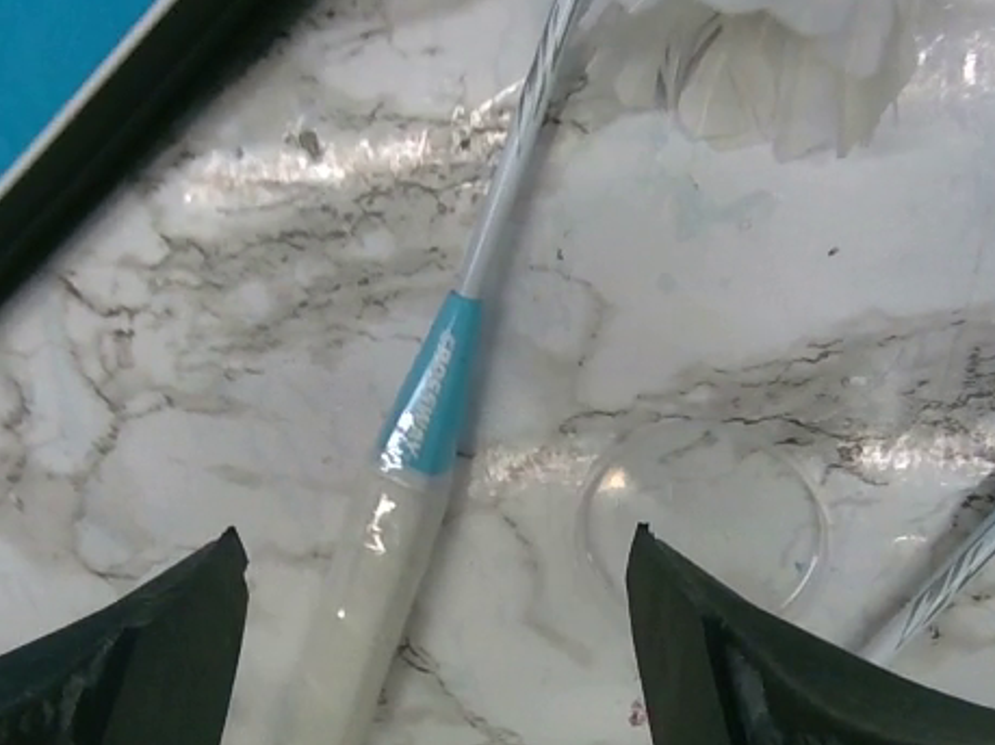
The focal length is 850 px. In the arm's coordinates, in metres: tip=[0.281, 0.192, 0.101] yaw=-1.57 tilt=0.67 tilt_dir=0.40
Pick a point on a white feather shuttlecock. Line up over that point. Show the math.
White feather shuttlecock: at (794, 72)
Where the gripper would land: (542, 441)
Error right in the image ≈ 0.058 m
Error up in the image ≈ 0.090 m
Image right, in the arm's axes = (cos(yaw), sin(yaw)) = (cos(-1.57), sin(-1.57)) = (0.001, -1.000)
Image up, in the arm's axes = (-sin(yaw), cos(yaw)) = (1.000, 0.001)
Move = error right × image right + error up × image up = 0.058 × (0.001, -1.000) + 0.090 × (1.000, 0.001) = (0.090, -0.058) m
Target = tip + move = (0.281, 0.192) + (0.090, -0.058) = (0.371, 0.134) m
Length of the move = √(0.090² + (-0.058)²) = 0.107 m
Lined up before moving (within 0.02 m)? 0.107 ≥ 0.02, so no
